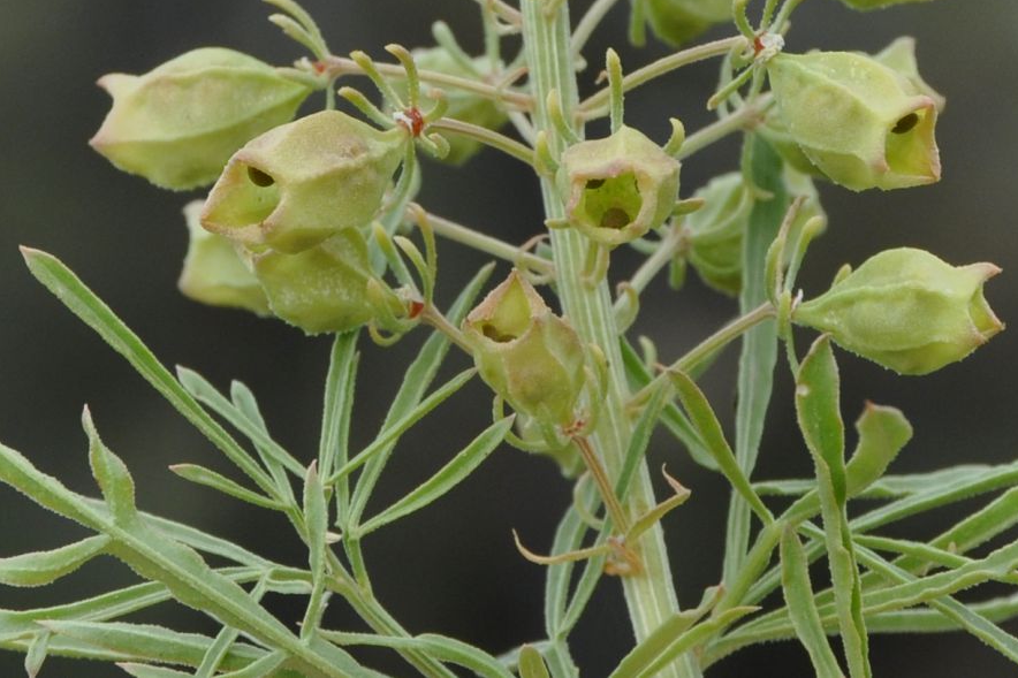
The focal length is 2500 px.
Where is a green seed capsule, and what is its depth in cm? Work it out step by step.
Position in the image: (191, 115)
Edges: (93, 147), (299, 82)
Apparent size = √((299 - 93)² + (147 - 82)²) = 216 px
True size ≈ 1.1 cm
Depth = focal length × true size / apparent size = 2500 × 1.1 / 216 = 12.7 cm
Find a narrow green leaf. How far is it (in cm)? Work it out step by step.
Position in the image: (754, 337)
Edges: (732, 583), (765, 139)
Apparent size = √((765 - 732)² + (583 - 139)²) = 445 px
True size ≈ 2.3 cm
Depth = focal length × true size / apparent size = 2500 × 2.3 / 445 = 12.9 cm
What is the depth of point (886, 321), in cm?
11.5
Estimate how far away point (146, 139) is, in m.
0.120
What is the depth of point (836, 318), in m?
0.117
